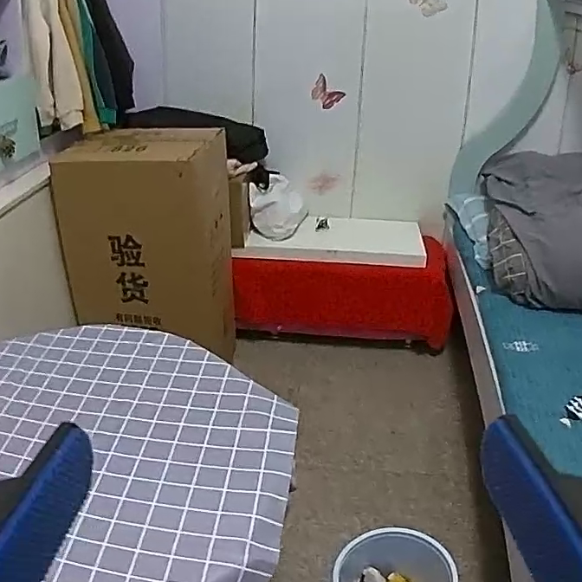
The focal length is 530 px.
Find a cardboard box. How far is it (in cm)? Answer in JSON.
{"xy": [239, 200], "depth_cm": 182.6}
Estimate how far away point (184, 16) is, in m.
1.799
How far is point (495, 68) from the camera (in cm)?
174.7
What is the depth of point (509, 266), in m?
1.434
